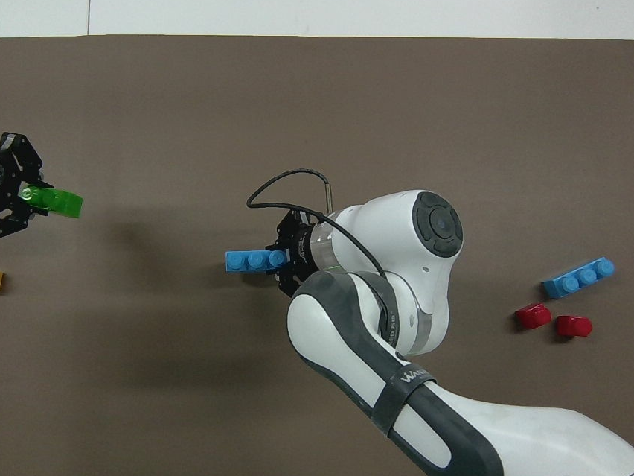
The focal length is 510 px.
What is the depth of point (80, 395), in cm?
82.3
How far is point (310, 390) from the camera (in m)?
0.835
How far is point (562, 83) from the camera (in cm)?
89.0
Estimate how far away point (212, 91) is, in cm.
89.0
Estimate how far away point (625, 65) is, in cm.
89.5
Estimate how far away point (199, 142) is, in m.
0.883
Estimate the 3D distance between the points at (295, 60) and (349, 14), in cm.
13.2
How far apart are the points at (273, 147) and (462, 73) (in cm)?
35.6
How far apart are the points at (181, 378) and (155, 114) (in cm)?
45.2
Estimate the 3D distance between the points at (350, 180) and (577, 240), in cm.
39.5
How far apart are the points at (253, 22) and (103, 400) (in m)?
0.695
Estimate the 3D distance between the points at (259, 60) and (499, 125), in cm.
43.3
